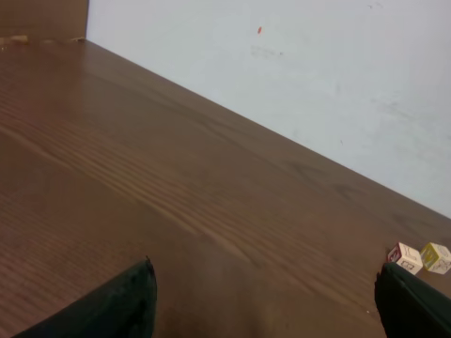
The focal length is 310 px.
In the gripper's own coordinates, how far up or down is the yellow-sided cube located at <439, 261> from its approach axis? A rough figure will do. Down 23 cm.
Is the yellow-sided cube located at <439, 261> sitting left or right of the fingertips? Right.
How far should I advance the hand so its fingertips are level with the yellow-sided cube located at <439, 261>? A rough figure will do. About 25 cm.
